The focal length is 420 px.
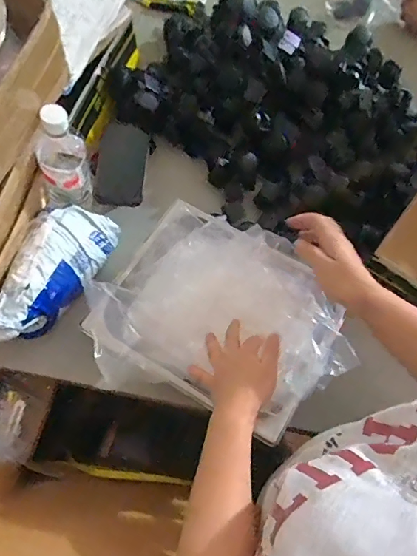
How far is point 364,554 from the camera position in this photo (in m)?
0.226

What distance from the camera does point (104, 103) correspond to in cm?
80.3

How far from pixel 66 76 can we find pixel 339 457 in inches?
23.53

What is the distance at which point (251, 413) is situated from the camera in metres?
0.463

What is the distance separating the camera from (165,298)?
0.603 metres

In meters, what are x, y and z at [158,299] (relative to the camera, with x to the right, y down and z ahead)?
(-0.070, 0.032, 0.601)

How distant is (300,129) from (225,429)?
548 mm

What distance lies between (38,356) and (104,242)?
0.211 meters

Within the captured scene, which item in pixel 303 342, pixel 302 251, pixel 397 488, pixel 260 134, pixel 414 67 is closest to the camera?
pixel 397 488

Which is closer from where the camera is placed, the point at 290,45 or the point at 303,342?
the point at 303,342

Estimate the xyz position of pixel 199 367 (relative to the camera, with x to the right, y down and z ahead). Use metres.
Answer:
(-0.013, 0.126, 0.586)

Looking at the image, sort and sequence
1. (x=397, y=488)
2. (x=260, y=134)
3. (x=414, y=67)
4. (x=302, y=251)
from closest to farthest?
(x=397, y=488) → (x=302, y=251) → (x=260, y=134) → (x=414, y=67)

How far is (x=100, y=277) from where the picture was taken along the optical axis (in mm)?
707

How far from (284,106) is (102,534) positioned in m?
0.729

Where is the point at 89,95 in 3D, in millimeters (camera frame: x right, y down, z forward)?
(-207, -318, 787)

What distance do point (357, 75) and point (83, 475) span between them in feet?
2.691

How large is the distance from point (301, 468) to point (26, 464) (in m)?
0.443

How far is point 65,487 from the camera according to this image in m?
0.595

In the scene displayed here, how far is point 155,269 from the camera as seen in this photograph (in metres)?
0.623

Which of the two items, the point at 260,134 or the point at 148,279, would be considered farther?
the point at 260,134

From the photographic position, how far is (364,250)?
73.0 centimetres

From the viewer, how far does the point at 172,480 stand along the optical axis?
662mm
